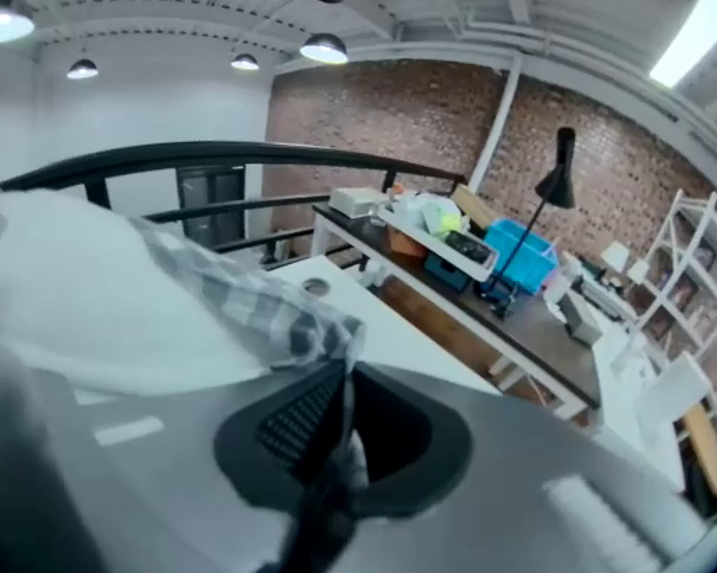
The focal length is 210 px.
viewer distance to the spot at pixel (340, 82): 2.753 meters
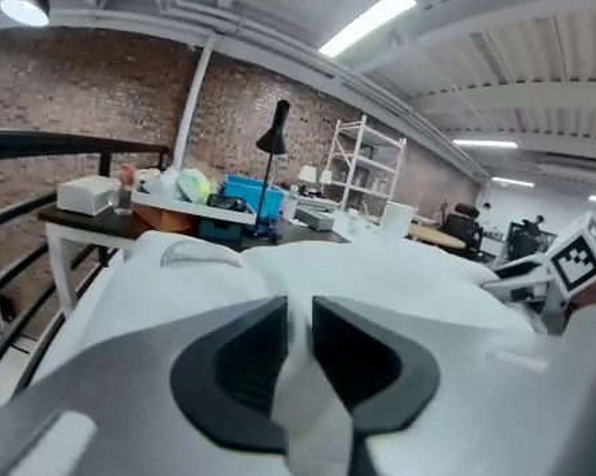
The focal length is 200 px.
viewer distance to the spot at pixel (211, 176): 0.923 meters
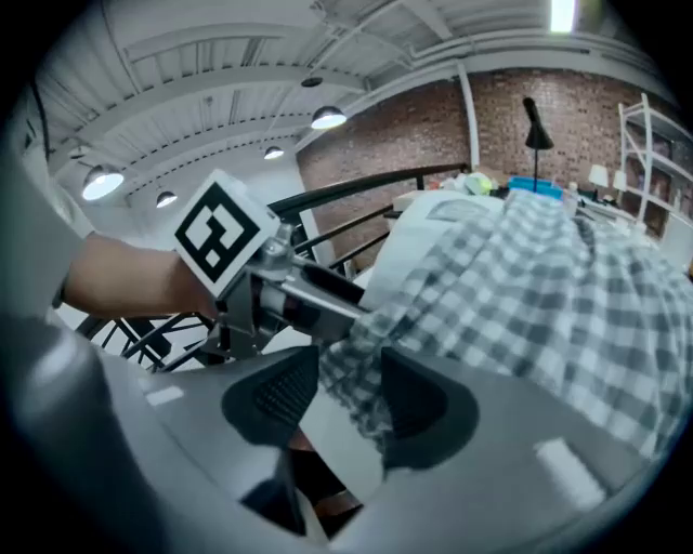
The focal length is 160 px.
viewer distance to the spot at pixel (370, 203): 3.934 meters
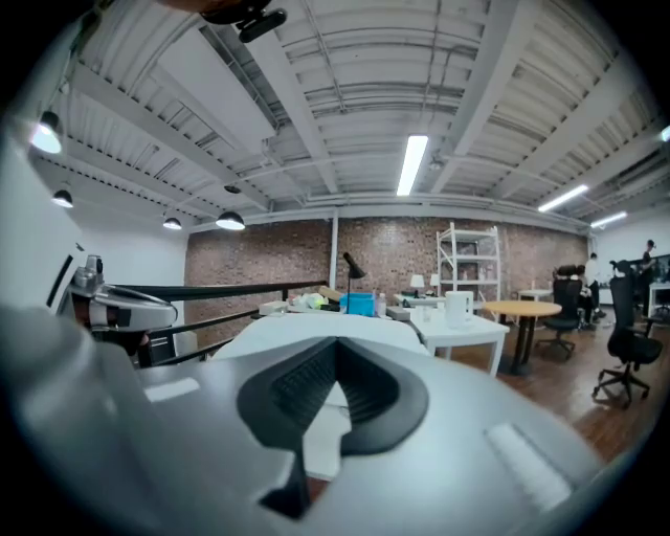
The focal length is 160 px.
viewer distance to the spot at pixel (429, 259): 2.901 meters
